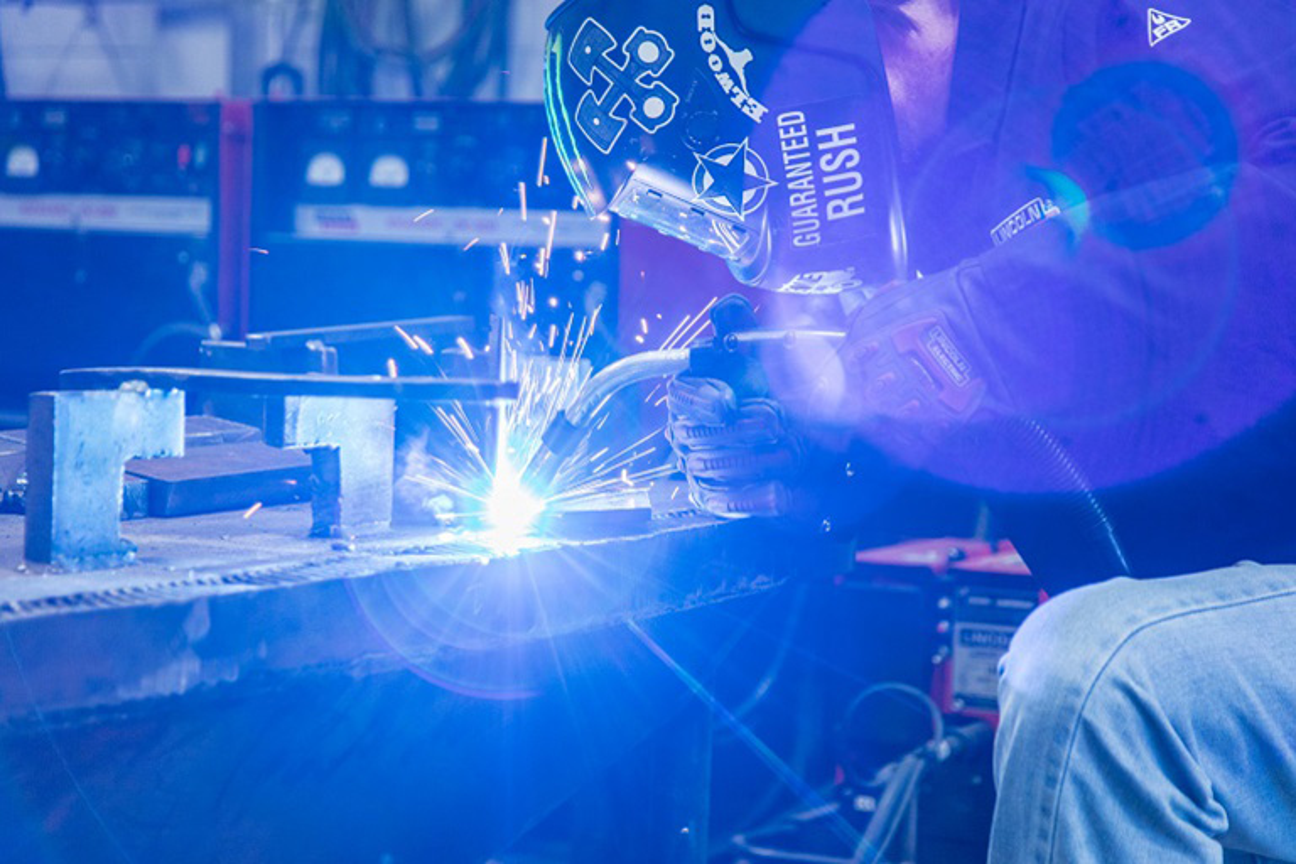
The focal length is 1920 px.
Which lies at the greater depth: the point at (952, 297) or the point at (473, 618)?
point at (952, 297)
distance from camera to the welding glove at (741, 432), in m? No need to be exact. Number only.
1.6
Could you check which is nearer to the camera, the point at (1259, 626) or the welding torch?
point at (1259, 626)
